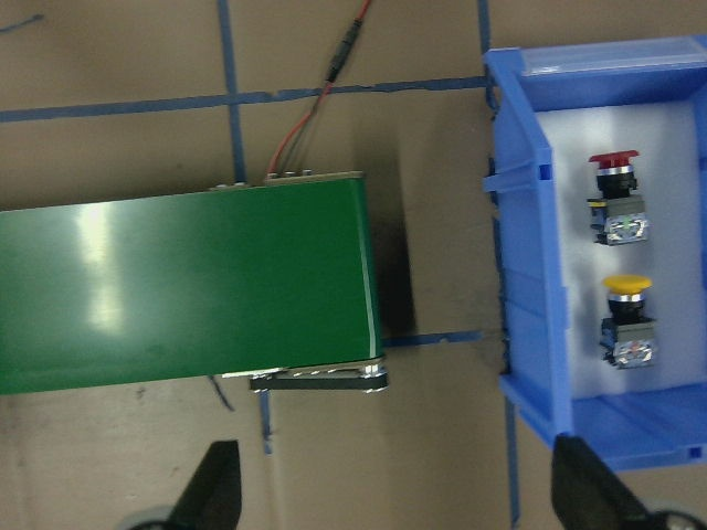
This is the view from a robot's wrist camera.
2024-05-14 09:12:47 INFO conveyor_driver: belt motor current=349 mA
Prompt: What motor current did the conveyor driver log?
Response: It logged a belt motor current of 349 mA.

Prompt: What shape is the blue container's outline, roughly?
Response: Roughly rectangular

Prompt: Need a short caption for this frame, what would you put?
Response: Conveyor and parts bin from above

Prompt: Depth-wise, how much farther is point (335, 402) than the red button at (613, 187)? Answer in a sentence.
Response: Taking the red button at (613, 187) as the reference, point (335, 402) is farther away by 0.066 m.

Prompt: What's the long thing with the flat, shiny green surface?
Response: It looks like a small conveyor belt.

